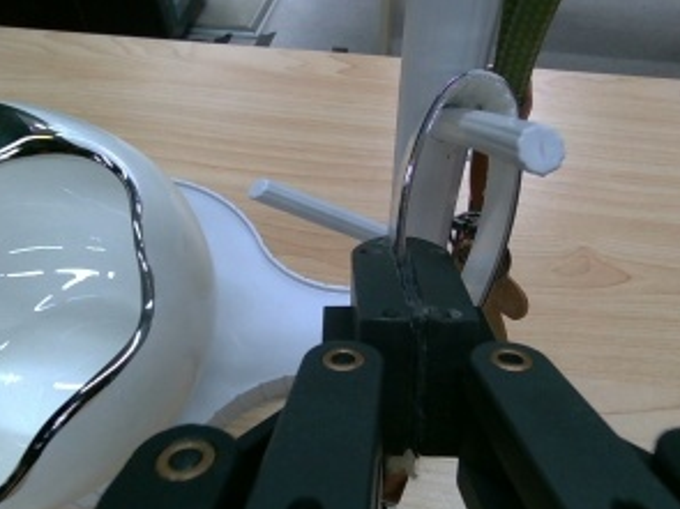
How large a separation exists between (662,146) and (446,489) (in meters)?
0.258

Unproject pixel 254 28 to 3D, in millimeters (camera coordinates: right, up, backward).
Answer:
(-289, 771, -1709)

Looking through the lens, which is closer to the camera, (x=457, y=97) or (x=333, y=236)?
(x=457, y=97)

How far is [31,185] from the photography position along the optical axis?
0.190 metres

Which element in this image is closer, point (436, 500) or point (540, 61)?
point (436, 500)

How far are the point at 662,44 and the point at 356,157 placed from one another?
1.727 metres

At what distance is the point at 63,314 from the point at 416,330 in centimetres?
19.1

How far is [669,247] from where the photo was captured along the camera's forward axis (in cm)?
26.1

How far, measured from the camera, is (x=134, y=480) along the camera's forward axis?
2.13 inches

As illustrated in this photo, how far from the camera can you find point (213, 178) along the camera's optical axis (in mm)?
305

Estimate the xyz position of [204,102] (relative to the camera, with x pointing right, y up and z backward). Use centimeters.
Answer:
(-9.4, 10.6, -35.2)

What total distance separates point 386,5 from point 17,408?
1.525 m

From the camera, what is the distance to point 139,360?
0.453 feet

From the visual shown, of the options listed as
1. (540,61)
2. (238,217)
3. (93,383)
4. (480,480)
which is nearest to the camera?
(480,480)

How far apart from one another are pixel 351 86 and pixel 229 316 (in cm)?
20.6

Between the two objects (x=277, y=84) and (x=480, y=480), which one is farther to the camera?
(x=277, y=84)

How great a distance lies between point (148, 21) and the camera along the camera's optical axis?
140.0 cm

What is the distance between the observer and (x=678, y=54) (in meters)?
1.528

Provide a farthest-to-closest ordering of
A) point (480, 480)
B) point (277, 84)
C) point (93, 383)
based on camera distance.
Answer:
point (277, 84), point (93, 383), point (480, 480)

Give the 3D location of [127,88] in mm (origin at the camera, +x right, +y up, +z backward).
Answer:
(-153, 120, -366)

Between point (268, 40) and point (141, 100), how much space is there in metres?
1.439

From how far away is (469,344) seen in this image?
0.079 metres

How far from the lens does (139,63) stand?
38.5 centimetres
